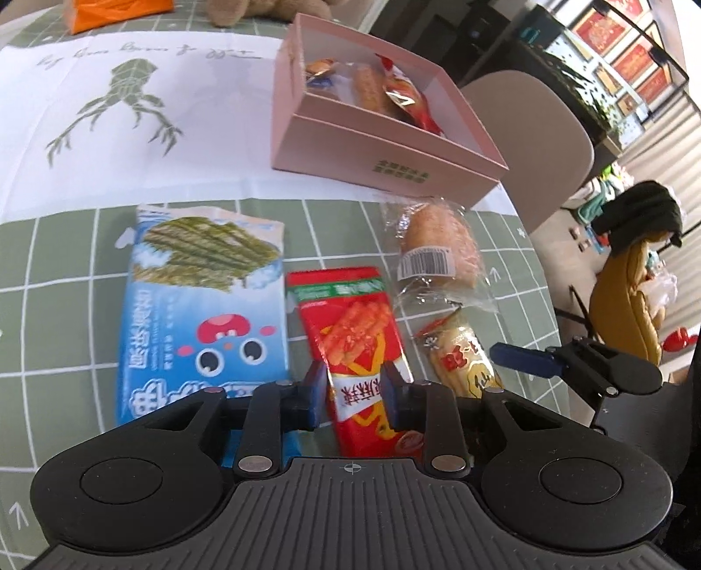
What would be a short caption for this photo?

Gripper above packaged snacks on a table

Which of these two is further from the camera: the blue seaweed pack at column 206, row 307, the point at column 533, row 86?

The point at column 533, row 86

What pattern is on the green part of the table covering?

It has a grid of white lines on green.

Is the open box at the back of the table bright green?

No, the box is pink.

